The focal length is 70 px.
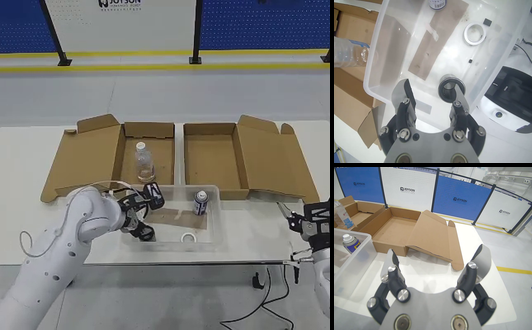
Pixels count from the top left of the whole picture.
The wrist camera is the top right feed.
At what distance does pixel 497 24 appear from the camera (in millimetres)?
156

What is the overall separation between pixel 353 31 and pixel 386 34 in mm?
215

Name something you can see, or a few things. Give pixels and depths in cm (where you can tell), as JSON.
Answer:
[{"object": "white ring", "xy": [467, 35]}, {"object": "brown paper strip", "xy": [433, 41], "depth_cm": 18.8}]

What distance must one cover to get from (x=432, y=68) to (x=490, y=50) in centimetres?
14.8

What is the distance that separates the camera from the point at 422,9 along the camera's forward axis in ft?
0.566

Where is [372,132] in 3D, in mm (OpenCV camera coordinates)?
(-205, 166, 241)

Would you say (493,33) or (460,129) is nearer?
(460,129)

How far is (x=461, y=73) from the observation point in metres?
0.195

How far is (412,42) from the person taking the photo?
0.196m

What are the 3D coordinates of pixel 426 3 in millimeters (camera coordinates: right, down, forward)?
(-12, -201, 169)

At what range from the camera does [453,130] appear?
62 mm

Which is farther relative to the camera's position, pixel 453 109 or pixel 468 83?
pixel 468 83

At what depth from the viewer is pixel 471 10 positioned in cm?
15.9

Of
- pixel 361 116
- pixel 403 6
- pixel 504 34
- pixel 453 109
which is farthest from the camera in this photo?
pixel 361 116

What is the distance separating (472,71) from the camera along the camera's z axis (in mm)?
189

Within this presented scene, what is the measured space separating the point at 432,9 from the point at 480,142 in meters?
0.263

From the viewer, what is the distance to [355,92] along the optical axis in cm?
20.5

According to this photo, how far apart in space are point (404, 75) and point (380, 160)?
0.496 metres
